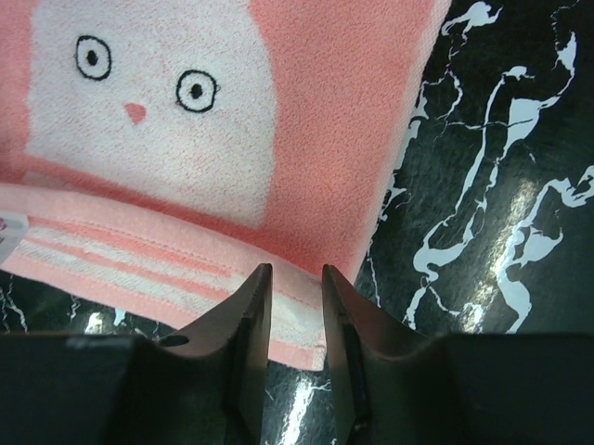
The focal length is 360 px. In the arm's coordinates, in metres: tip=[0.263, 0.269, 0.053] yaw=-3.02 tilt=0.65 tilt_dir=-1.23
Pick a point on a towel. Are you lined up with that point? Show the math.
Towel: at (190, 143)
Going straight down, the gripper lands at: (308, 249)
Error right in the picture ≈ -0.056 m
Error up in the picture ≈ 0.052 m
Picture right, in the arm's axes = (cos(yaw), sin(yaw)) = (cos(-3.02), sin(-3.02)) = (-0.993, -0.121)
Picture up, in the arm's axes = (-sin(yaw), cos(yaw)) = (0.121, -0.993)
Move = error right × picture right + error up × picture up = -0.056 × (-0.993, -0.121) + 0.052 × (0.121, -0.993) = (0.062, -0.045) m
Goal = tip + move = (0.263, 0.269) + (0.062, -0.045) = (0.325, 0.224) m
Length of the move = √(0.062² + (-0.045)²) = 0.077 m
Lined up (within 0.02 m)? 0.077 ≥ 0.02, so no
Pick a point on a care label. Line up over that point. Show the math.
Care label: at (13, 222)
Going straight down, the gripper lands at: (308, 249)
Error right in the picture ≈ -0.157 m
Error up in the picture ≈ 0.012 m
Picture right, in the arm's axes = (cos(yaw), sin(yaw)) = (cos(-3.02), sin(-3.02)) = (-0.993, -0.121)
Picture up, in the arm's axes = (-sin(yaw), cos(yaw)) = (0.121, -0.993)
Move = error right × picture right + error up × picture up = -0.157 × (-0.993, -0.121) + 0.012 × (0.121, -0.993) = (0.157, 0.007) m
Goal = tip + move = (0.263, 0.269) + (0.157, 0.007) = (0.420, 0.276) m
Length of the move = √(0.157² + 0.007²) = 0.157 m
Lined up before moving (within 0.02 m)? 0.157 ≥ 0.02, so no
